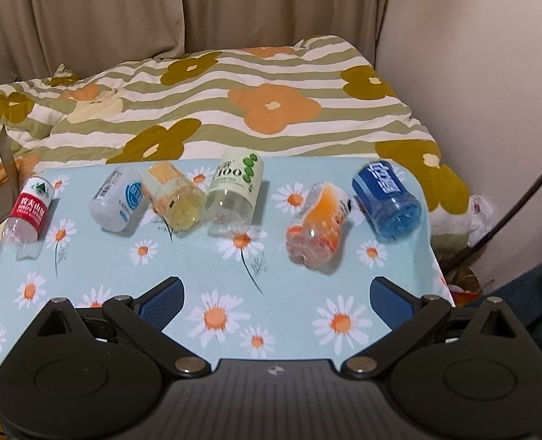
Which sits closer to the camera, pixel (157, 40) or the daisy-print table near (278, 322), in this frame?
The closer one is the daisy-print table near (278, 322).
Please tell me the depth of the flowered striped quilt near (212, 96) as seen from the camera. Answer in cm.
Around 83.7 centimeters.
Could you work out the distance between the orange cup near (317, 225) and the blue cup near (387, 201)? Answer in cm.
Close to 9.8 centimeters.
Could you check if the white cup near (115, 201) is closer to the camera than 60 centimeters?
yes
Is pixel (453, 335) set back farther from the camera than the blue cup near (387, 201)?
no
